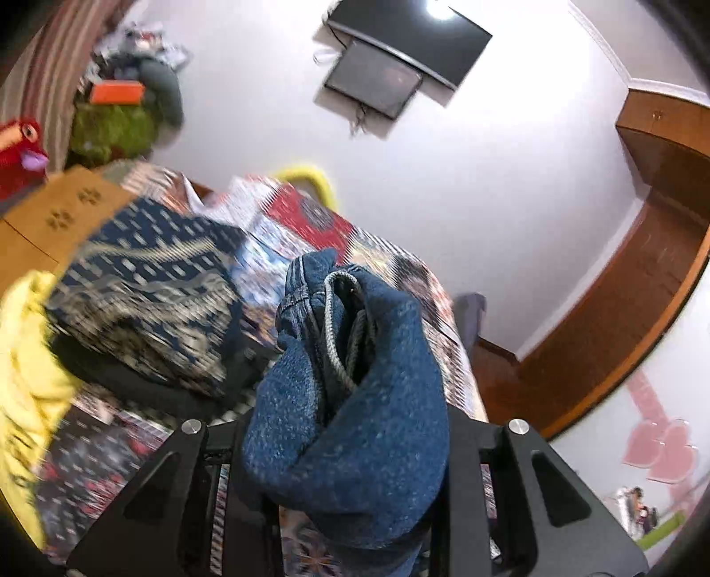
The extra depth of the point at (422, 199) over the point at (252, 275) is 0.88 m.
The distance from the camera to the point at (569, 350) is 1.52 m.
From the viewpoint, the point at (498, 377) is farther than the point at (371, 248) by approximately 0.95 m.
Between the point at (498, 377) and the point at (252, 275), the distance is 1.89 m.
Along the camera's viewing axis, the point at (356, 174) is 1.30 m out.
